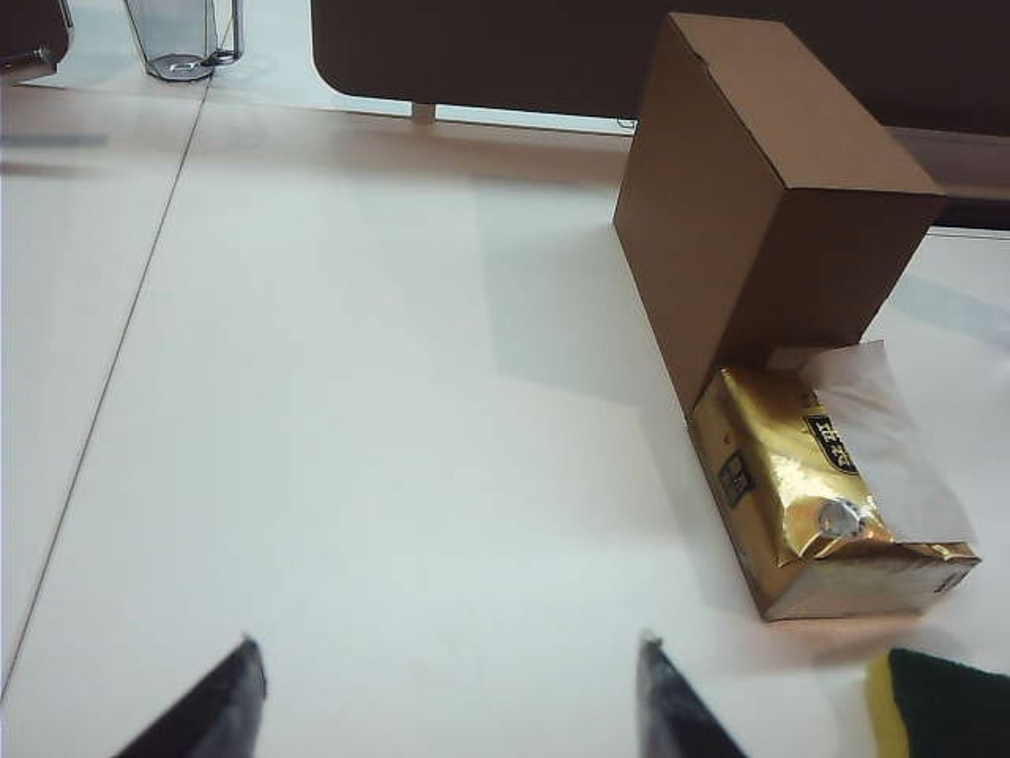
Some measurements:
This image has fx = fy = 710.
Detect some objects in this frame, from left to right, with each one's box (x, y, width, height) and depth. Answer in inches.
clear glass mug: [125, 0, 118, 82]; 26.7 in
brown cardboard box: [614, 14, 330, 400]; 14.9 in
gold tissue pack: [690, 368, 290, 253]; 13.8 in
green yellow sponge: [866, 649, 144, 109]; 12.8 in

